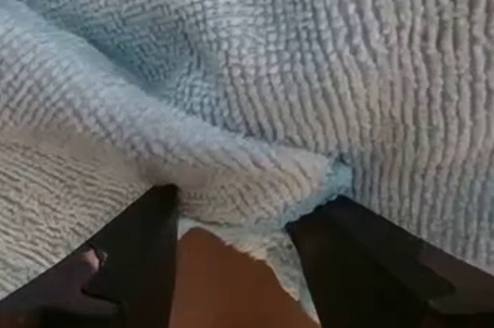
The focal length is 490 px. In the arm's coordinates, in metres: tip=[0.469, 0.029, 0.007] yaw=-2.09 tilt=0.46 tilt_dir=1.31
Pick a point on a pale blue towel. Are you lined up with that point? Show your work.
Pale blue towel: pixel (242, 190)
Where the gripper would land: (244, 209)
Gap right in the picture ≈ 0.002 m
Gap up in the picture ≈ 0.012 m
Picture right, in the arm's axes = (cos(yaw), sin(yaw)) = (cos(-2.09), sin(-2.09)) = (-0.496, -0.868)
Picture up, in the arm's axes = (-sin(yaw), cos(yaw)) = (0.868, -0.496)
Move = gap right · picture right + gap up · picture up = 0.002 · (-0.496, -0.868) + 0.012 · (0.868, -0.496) = (0.009, -0.008) m
New position = tip + move = (0.469, 0.029) + (0.009, -0.008) = (0.478, 0.021) m
Distance to move = √(0.009² + (-0.008)²) = 0.012 m
Lined up (within 0.02 m)? 0.012 < 0.02, so yes
